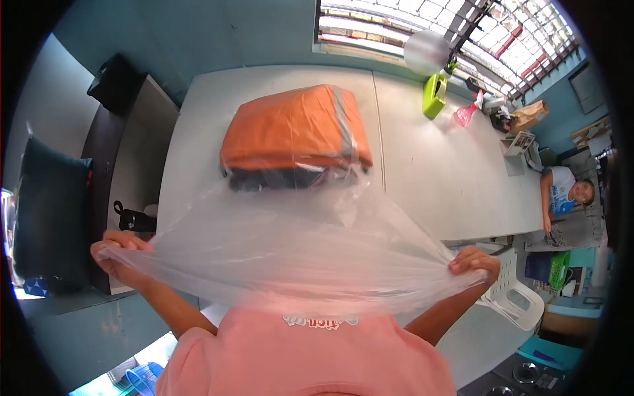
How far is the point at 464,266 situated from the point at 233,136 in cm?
50.4

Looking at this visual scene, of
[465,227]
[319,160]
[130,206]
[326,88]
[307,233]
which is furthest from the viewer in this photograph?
[130,206]

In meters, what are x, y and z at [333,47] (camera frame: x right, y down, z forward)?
(0.085, -0.587, 0.613)

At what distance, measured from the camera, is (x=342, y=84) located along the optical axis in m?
0.666

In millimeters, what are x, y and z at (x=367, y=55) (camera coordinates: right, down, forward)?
(222, -570, 623)

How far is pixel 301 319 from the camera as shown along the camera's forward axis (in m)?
0.229

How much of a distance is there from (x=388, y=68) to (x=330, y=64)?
0.801ft

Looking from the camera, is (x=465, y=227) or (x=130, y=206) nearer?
(x=465, y=227)

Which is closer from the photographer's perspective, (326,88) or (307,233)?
(307,233)

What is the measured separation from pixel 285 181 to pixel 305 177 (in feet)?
0.141

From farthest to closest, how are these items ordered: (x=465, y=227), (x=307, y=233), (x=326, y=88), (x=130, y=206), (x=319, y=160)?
(x=130, y=206)
(x=465, y=227)
(x=326, y=88)
(x=319, y=160)
(x=307, y=233)

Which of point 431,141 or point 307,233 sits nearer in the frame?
point 307,233

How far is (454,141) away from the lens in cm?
64.8

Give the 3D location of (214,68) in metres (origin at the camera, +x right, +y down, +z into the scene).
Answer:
(-0.402, -0.545, 0.640)

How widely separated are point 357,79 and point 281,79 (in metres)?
0.295

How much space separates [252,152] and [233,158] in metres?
0.050

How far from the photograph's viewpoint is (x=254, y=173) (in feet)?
1.361

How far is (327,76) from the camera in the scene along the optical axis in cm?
67.0

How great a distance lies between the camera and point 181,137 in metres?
0.614

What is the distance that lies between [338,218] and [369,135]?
44.2 centimetres

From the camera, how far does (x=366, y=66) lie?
0.664 meters

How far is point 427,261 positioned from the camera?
0.763ft

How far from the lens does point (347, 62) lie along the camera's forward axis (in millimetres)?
654
